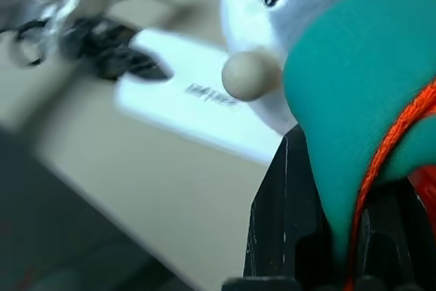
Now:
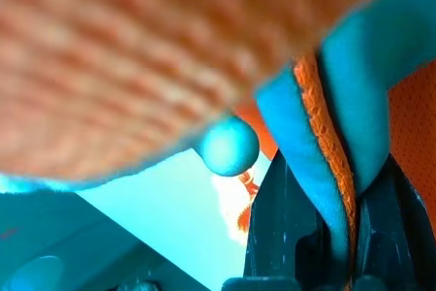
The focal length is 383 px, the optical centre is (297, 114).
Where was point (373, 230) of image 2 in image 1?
on the gripper
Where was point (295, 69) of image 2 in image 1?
hidden
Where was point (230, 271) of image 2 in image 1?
out of view
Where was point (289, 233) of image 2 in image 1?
on the gripper
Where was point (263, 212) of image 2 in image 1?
on the gripper
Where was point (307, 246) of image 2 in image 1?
on the gripper
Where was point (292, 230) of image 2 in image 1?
on the gripper
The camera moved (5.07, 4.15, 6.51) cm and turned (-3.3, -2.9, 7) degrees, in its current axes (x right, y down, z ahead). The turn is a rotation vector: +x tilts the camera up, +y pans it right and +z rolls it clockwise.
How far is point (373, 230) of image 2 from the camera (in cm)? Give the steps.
In image 1: it moves with the camera, so can't triangulate
Depth ≈ 7.8 cm
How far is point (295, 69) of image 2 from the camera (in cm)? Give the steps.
In image 1: hidden, so can't triangulate
Depth ≈ 6.7 cm
